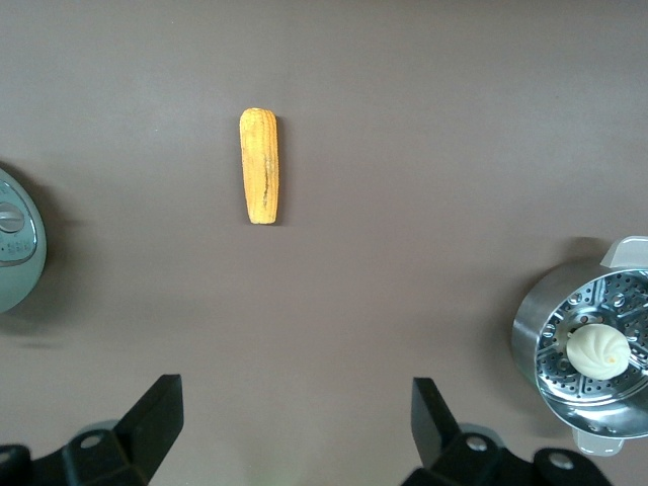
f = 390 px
Q1. closer to camera: point [247, 388] or point [592, 344]?
Options: point [592, 344] | point [247, 388]
A1. point [592, 344]

Q2. What is the depth value of point [189, 385]?
Options: 369 mm | 125 mm | 215 mm | 635 mm
A2. 635 mm

Q3. What distance separates point [189, 385] from point [247, 388]?
Options: 47 mm | 96 mm
A3. 96 mm

Q4. Identify whichever of point [550, 443] and point [529, 103] lies farther from the camera.
Options: point [550, 443] | point [529, 103]
A4. point [550, 443]

Q5. Farther one, point [457, 451] or point [408, 185]?
Options: point [457, 451] | point [408, 185]
A5. point [408, 185]

Q6. For the log: distance between point [457, 451] and point [529, 103]?
Options: 952 mm | 314 mm | 1657 mm | 547 mm
A6. 547 mm

